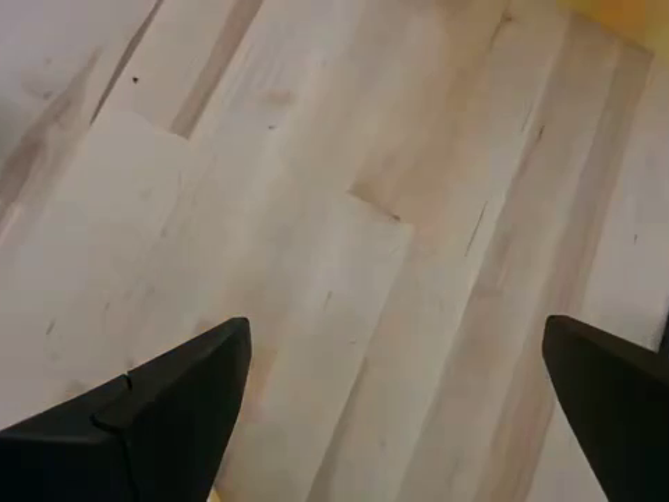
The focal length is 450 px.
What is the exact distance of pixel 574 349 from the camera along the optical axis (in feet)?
0.296

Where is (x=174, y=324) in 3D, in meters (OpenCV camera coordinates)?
(-0.078, 0.036, 0.226)

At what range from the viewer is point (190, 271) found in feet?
0.756

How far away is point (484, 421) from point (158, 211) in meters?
0.212

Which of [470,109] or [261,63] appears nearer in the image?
[261,63]

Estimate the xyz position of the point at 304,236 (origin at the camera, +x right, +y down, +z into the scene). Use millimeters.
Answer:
(-16, -8, 244)

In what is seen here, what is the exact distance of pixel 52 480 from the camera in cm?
4.9

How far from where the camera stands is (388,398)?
0.244 meters

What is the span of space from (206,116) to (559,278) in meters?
0.227

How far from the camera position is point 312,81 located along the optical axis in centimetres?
25.4

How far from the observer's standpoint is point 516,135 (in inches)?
10.91

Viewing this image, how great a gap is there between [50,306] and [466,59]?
10.43 inches

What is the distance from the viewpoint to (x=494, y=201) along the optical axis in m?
0.269

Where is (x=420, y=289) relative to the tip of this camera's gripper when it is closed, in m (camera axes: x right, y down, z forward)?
(0.033, 0.002, 0.145)

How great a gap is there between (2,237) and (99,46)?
0.105 meters

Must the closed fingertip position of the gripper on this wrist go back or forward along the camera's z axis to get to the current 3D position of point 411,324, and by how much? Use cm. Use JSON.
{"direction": "forward", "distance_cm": 14.2}

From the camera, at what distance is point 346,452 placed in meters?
0.237

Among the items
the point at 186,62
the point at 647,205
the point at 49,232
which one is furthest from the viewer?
the point at 647,205

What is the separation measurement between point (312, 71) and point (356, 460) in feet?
0.701

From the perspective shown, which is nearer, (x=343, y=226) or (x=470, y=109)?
(x=343, y=226)

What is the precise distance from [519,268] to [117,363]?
22.5cm

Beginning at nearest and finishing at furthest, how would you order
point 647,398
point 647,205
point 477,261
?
point 647,398, point 477,261, point 647,205

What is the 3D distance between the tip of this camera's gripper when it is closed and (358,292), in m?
0.138

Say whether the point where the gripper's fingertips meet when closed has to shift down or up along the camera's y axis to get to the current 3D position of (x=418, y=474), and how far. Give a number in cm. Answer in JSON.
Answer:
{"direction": "down", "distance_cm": 10.3}

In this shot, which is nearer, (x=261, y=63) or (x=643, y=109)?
(x=261, y=63)

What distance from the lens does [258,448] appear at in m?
0.228

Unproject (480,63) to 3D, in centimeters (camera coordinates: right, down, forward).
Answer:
(9.1, -11.7, 27.7)
